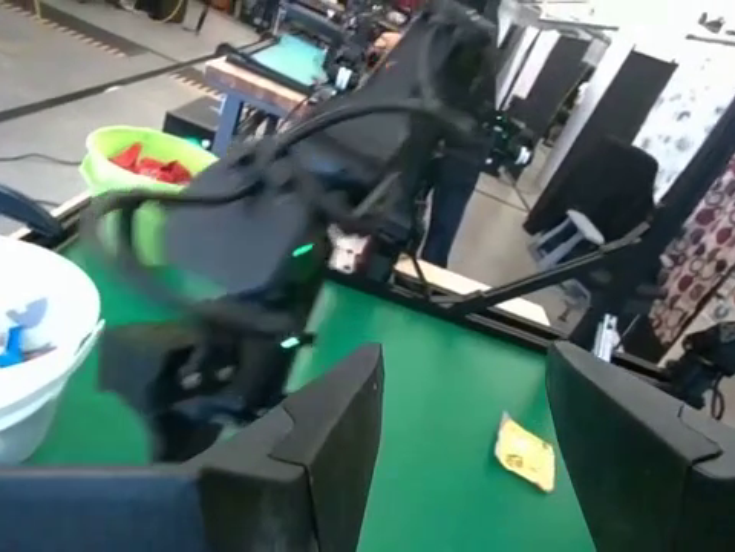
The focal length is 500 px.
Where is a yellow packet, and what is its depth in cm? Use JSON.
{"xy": [525, 454], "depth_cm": 58.1}
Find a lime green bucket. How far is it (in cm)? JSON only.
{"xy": [107, 146], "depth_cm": 56.4}
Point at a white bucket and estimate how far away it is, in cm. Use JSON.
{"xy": [5, 282], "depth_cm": 36.5}
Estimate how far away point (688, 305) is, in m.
2.556
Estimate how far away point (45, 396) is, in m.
0.320
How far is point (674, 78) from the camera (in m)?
3.476
